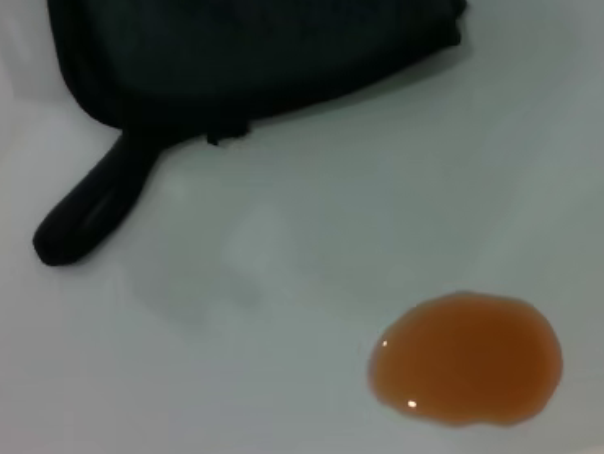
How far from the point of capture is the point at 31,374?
0.29m

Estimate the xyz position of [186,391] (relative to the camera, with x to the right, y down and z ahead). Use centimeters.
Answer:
(-3.1, 4.5, 27.5)

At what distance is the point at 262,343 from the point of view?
0.897ft

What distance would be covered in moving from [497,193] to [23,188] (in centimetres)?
13.9

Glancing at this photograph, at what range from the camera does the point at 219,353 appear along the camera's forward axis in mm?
275

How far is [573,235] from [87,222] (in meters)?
0.14

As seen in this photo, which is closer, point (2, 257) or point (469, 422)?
point (469, 422)

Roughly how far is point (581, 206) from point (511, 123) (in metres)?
0.03

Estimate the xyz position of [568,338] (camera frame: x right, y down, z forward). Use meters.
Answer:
(0.070, 0.030, 0.256)

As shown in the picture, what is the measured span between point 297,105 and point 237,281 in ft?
0.18

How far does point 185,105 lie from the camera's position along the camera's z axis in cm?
28.9

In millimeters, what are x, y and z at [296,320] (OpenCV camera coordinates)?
(-2, 26, 273)

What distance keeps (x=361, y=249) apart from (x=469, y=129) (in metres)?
0.05

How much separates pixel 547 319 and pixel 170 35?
134mm

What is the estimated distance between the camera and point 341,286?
27.3 centimetres

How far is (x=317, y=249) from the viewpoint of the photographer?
0.909 feet

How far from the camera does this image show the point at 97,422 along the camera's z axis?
0.28 m

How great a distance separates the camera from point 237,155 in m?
0.29

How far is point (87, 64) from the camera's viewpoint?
0.30 meters

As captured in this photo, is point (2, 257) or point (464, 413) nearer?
point (464, 413)
